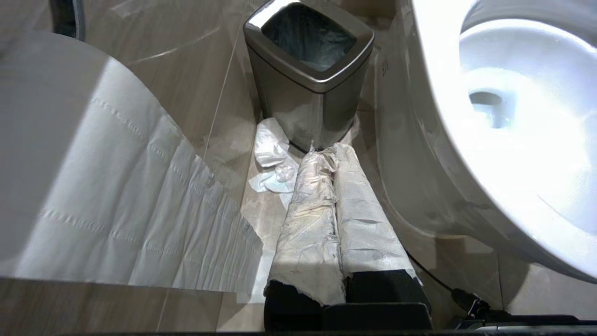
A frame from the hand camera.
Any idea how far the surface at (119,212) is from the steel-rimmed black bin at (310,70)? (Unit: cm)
44.6 centimetres.

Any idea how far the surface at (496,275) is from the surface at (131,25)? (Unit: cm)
82.4 centimetres.

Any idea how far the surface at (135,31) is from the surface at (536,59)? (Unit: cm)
60.9 centimetres.

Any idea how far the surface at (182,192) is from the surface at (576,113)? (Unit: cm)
60.2 centimetres.

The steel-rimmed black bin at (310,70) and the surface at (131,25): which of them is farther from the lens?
The steel-rimmed black bin at (310,70).

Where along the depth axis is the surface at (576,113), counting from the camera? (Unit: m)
0.491 metres.

